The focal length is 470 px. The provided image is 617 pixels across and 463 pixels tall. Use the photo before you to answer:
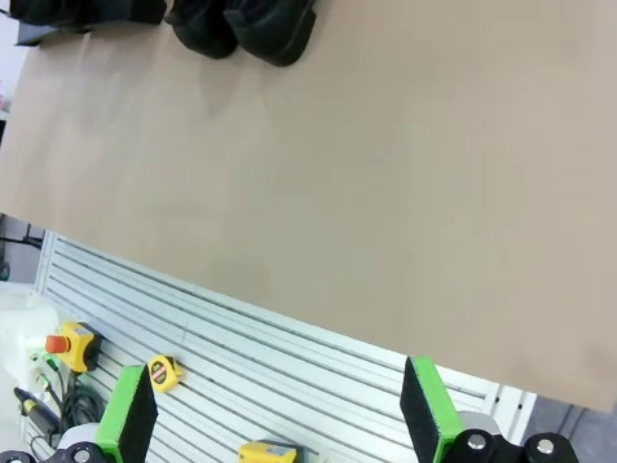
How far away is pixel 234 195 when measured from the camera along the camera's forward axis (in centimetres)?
55.3

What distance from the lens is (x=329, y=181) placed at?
1.622 feet

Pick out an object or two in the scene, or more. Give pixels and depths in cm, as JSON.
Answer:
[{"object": "tan table", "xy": [374, 149], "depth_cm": 47.3}]

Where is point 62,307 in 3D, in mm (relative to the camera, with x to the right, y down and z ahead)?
(-541, 168, 933)

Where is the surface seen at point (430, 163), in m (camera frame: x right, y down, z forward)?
(0.118, -0.065, 0.442)

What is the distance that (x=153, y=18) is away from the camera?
0.663 m

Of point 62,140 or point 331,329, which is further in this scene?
point 62,140

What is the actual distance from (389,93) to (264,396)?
17.66 inches

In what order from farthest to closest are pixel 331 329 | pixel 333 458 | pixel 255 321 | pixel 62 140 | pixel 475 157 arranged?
pixel 62 140 → pixel 255 321 → pixel 333 458 → pixel 331 329 → pixel 475 157

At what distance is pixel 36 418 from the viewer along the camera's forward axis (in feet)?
2.929

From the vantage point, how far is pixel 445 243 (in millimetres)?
425

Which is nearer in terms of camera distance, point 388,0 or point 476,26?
point 476,26

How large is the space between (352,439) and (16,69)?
3.901 meters

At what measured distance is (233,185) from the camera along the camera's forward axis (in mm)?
557

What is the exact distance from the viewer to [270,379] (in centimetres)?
65.3

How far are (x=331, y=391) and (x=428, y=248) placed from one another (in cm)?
27.3

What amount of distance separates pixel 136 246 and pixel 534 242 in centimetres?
50.6

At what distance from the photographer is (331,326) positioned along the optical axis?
18.51 inches
